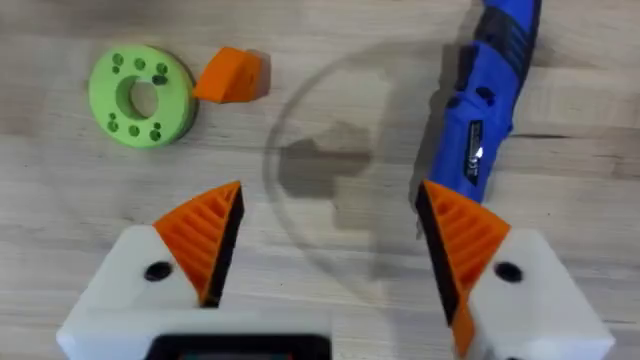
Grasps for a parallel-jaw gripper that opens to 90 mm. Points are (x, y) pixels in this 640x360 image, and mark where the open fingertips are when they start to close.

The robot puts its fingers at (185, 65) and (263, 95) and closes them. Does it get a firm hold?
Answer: Yes

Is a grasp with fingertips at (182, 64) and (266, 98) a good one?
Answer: Yes

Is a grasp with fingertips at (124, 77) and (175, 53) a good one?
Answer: No

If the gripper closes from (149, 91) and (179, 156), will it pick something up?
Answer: Yes

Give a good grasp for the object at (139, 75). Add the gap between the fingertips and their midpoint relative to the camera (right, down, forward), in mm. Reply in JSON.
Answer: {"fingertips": [[133, 22], [148, 108]], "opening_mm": 73, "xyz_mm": [-162, -96, 323]}

